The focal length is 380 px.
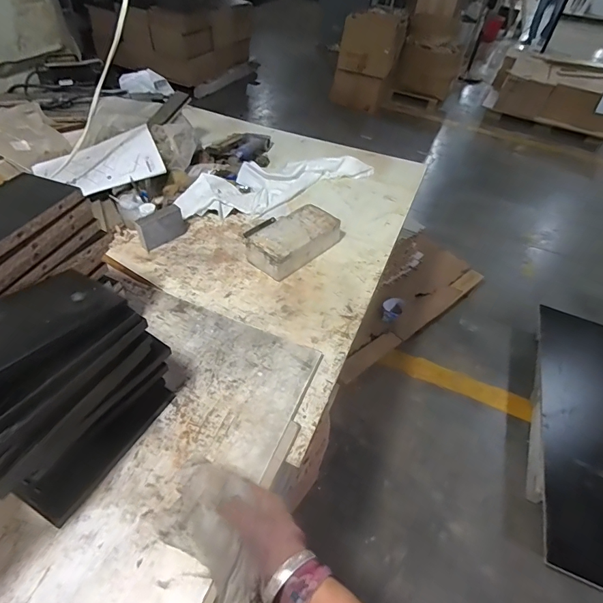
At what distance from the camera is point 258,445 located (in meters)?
0.543

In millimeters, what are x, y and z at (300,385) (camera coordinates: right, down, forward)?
(-2, 135, 616)

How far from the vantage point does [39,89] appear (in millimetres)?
1188

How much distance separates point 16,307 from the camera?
0.395 meters

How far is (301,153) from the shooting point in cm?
124.0

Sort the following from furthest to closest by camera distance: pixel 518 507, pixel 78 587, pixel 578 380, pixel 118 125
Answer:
pixel 578 380, pixel 518 507, pixel 118 125, pixel 78 587

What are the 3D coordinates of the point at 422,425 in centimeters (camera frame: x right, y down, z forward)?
(48.8, 49.9, 153.5)

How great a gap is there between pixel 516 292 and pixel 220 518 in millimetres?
2185

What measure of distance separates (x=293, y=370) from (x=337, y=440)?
103.9 cm

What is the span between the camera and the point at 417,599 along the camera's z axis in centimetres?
125.0

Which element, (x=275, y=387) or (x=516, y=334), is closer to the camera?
(x=275, y=387)

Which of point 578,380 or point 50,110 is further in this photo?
point 578,380

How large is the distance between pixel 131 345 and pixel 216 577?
0.860 ft

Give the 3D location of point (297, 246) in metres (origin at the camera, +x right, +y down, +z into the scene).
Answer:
(-0.009, -0.115, 0.795)

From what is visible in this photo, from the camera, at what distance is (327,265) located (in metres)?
0.854

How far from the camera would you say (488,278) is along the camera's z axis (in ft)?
7.383

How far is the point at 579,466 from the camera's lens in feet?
4.502

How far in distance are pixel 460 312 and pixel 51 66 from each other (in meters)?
1.997

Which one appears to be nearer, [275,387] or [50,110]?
[275,387]

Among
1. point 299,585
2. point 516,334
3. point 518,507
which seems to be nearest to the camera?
point 299,585

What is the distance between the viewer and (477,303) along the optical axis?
210.5 centimetres

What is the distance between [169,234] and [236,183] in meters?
0.257

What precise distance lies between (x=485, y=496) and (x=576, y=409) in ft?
1.868
